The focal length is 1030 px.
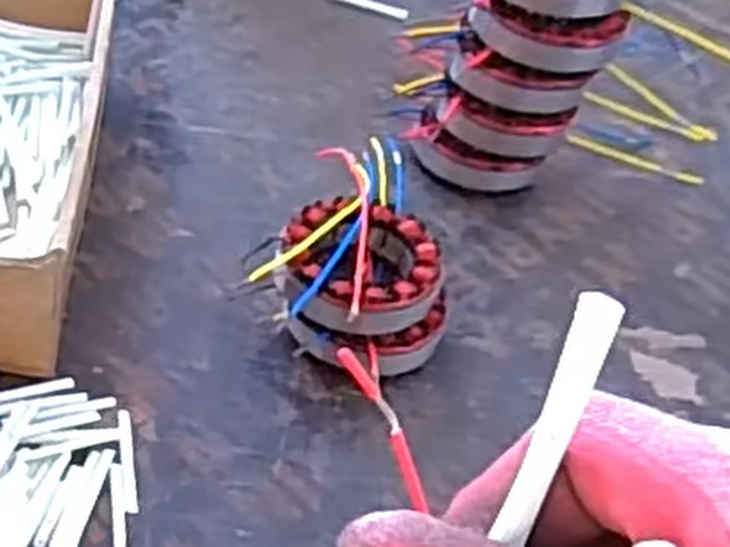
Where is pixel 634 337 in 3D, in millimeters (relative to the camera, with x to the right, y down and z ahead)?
(145, 39, 662)

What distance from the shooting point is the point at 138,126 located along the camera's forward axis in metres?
0.718

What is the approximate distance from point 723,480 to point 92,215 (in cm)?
52.0

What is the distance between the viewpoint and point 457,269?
0.686 meters

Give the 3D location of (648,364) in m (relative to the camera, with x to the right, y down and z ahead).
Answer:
(0.151, 0.054, 0.654)

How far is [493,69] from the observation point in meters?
0.685

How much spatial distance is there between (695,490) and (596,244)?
0.567 metres

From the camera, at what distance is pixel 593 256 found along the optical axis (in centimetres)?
72.3

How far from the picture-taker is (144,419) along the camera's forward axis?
1.767ft

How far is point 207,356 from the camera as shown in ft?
1.914

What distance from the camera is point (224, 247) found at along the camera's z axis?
65.1 centimetres

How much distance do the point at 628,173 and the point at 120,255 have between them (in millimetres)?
357

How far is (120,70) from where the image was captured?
0.763 metres

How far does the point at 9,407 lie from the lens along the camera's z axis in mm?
512

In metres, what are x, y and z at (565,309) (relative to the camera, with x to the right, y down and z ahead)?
(0.109, 0.023, 0.665)

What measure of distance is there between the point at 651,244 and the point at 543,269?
0.269 feet

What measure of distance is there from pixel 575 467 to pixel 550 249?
544 millimetres

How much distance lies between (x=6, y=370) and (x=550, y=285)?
33.6cm
